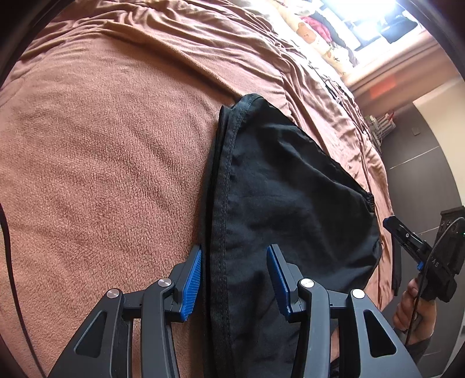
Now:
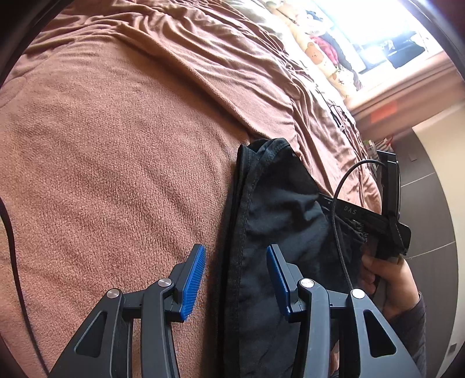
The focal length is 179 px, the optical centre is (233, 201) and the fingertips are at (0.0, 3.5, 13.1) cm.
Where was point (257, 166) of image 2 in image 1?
[235, 114]
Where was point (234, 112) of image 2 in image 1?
[218, 81]
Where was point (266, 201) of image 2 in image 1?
[249, 148]
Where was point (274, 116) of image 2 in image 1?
[262, 86]
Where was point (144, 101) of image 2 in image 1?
[132, 78]
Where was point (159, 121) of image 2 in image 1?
[146, 92]
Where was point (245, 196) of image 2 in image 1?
[228, 146]
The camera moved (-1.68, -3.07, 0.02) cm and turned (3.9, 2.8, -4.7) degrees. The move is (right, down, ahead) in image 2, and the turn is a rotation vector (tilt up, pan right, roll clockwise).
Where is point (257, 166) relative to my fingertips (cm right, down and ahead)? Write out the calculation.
Match in image 1: (235, 114)
Lens distortion: too large to triangulate
Depth by eye ≈ 16.0 cm
Right of the camera = (x - centre x) * depth / focal length = (257 - 233) * 16.0 / 179 = 2.1 cm
Down from the camera = (y - centre y) * depth / focal length = (166 - 201) * 16.0 / 179 = -3.1 cm
Offset = (right, down, depth) - fingertips = (2.1, -3.1, 16.0) - (0.0, 3.5, 13.1) = (2.1, -6.6, 2.9) cm
Between the fingers? no
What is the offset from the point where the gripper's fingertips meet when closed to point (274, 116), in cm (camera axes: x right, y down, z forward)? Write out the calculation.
Match in image 1: (262, 86)
Lens distortion: too large to triangulate
Depth by eye ≈ 27.4 cm
Right of the camera ≈ 6.9 cm
Down from the camera ≈ -14.4 cm
Offset = (right, down, depth) - fingertips = (6.9, -14.4, 27.4) - (0.0, 3.5, 13.1) = (6.9, -17.9, 14.3) cm
Between the fingers? no
